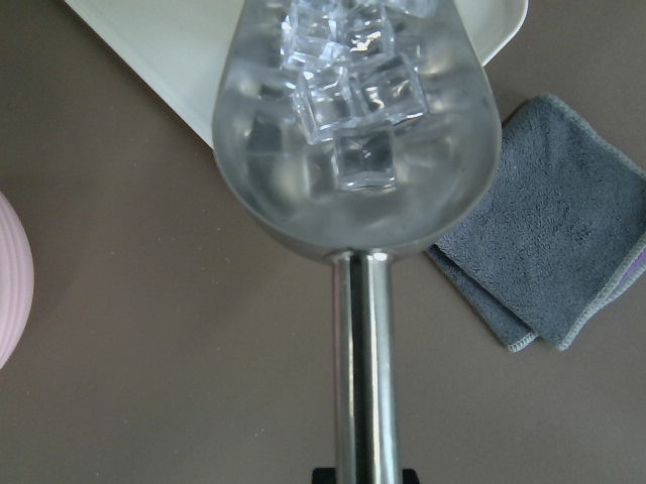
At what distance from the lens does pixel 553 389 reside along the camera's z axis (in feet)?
1.005

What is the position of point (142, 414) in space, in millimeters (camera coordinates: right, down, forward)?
(-127, 122, 326)

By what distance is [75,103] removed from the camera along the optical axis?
1.086ft

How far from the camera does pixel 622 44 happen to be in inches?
11.99

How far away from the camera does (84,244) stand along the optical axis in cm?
32.9

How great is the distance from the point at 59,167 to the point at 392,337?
1.000 ft

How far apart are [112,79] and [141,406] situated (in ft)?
0.759

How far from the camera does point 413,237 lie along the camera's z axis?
0.138 m

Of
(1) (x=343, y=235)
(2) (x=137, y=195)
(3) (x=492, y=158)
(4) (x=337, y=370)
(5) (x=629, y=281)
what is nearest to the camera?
(4) (x=337, y=370)

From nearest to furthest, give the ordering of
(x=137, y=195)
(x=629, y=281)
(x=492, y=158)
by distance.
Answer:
(x=492, y=158) → (x=629, y=281) → (x=137, y=195)

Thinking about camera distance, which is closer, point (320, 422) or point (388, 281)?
point (388, 281)

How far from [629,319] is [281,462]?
0.250 meters

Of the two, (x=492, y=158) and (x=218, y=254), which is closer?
(x=492, y=158)

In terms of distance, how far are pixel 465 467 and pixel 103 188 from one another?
31.3cm

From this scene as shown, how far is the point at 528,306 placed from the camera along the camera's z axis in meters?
0.296

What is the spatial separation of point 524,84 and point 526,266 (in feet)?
0.397

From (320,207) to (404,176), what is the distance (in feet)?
0.095

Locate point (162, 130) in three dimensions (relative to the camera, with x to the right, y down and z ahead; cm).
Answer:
(-11.3, -7.7, 32.6)

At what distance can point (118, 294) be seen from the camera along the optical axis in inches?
12.89

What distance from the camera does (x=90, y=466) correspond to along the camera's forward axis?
1.076 feet

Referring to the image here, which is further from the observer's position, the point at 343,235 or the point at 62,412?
the point at 62,412

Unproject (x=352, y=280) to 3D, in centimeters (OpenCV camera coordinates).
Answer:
(0.7, 1.0, 12.1)

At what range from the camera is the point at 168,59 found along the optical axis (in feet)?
1.062
